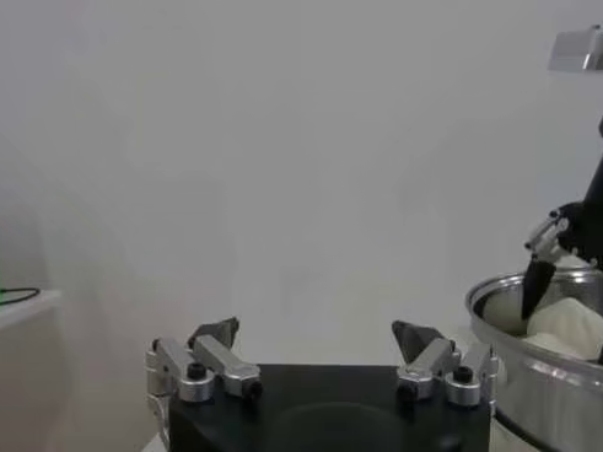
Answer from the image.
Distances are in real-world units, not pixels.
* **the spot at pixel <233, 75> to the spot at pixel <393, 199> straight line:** 32.6 centimeters
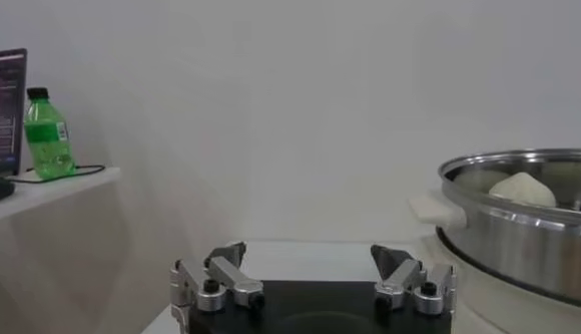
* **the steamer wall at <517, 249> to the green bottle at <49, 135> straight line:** 73.2 centimeters
